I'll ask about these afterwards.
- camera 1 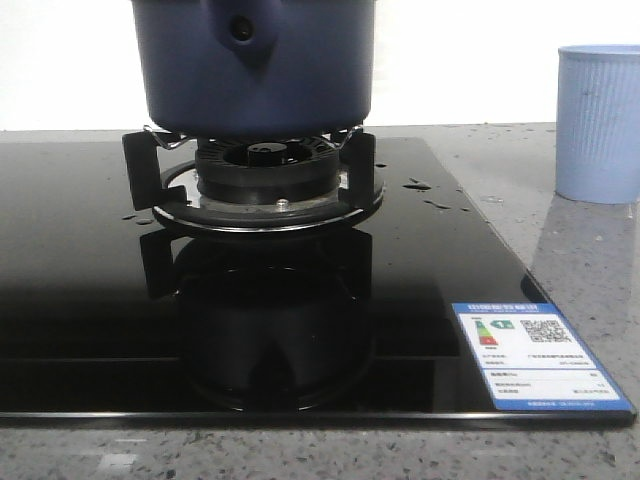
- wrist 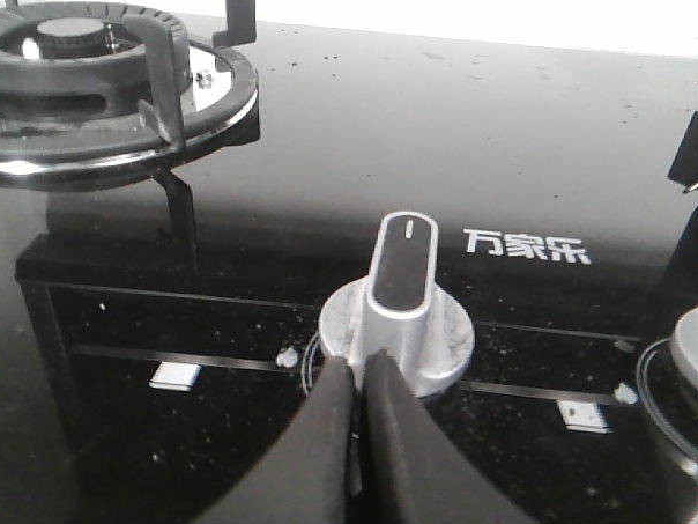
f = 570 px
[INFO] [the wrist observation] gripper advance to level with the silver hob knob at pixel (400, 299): 0.8 inches
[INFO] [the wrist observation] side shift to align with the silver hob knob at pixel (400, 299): right 0.4 inches
